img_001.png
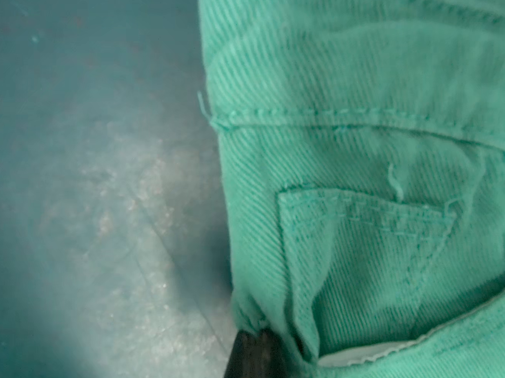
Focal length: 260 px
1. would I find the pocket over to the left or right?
Right.
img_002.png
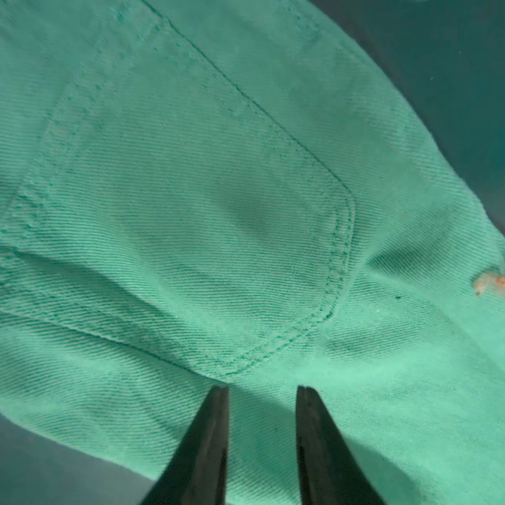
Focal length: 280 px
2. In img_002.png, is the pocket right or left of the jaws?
Left.
